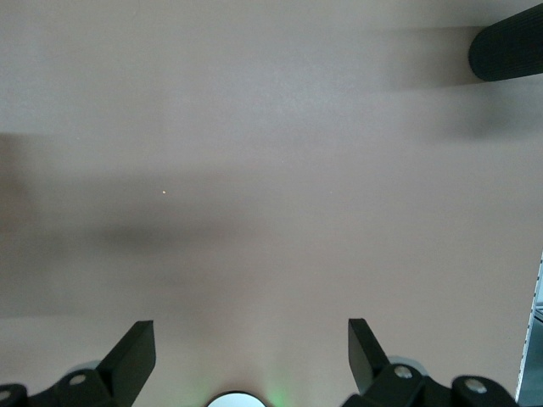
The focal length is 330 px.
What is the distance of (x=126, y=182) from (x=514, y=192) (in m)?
0.75

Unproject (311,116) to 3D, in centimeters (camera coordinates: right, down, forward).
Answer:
(6.9, -15.9, 59.2)

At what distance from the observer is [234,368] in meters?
0.70

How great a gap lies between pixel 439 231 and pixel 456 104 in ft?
0.81

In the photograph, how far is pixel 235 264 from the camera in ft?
2.13

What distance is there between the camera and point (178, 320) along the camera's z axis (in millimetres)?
670

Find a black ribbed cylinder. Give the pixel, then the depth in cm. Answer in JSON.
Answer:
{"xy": [509, 51], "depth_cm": 49.8}

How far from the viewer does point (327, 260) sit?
659mm

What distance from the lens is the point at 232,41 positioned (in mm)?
554

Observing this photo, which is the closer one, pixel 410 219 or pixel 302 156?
pixel 302 156

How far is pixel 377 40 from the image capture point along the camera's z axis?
0.57 m

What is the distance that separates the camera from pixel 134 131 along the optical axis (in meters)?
0.58

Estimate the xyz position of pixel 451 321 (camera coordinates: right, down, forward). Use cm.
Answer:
(38.9, 25.6, 71.1)

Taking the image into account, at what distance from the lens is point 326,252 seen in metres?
0.66

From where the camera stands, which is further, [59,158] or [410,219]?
[410,219]

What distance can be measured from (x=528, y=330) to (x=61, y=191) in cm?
101.4

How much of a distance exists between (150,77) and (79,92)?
12.5cm

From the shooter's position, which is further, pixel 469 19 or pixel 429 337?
pixel 429 337
